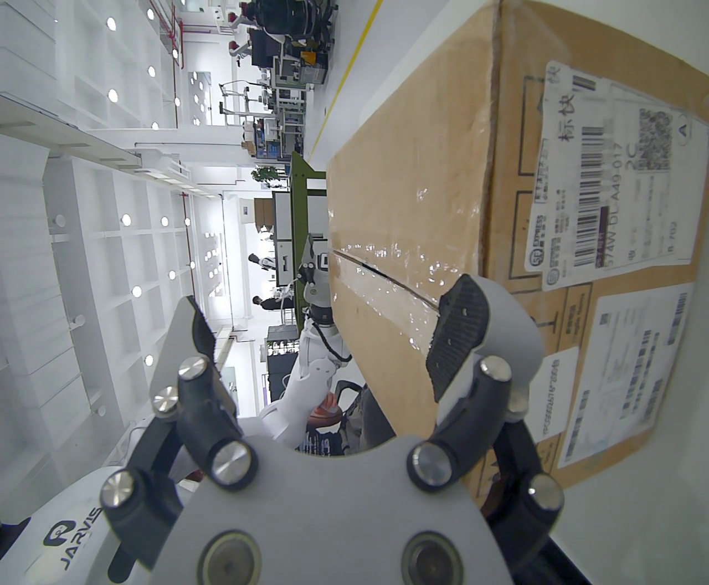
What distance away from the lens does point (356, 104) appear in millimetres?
2442

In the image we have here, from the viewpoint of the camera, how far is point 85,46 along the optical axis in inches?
133.40

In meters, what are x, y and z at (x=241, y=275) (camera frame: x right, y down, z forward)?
(-2.432, -0.148, 6.262)

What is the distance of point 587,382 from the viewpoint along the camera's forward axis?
4.60 inches

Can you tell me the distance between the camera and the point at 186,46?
17.900 ft

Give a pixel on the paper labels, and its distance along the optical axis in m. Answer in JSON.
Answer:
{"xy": [609, 166], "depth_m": 0.091}

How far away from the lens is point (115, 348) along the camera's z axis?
172.35 inches

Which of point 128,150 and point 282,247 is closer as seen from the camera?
point 282,247

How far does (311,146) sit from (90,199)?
3642mm

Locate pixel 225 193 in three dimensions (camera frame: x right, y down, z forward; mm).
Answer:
(-2883, -2134, 6381)

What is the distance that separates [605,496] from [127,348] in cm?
615.6

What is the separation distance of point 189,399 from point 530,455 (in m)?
0.096

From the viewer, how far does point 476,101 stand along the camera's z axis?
0.286ft

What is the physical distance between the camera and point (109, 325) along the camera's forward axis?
4.284 metres

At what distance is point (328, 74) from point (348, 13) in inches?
36.84

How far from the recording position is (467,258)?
0.101 metres

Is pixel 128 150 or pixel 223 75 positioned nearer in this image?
pixel 128 150
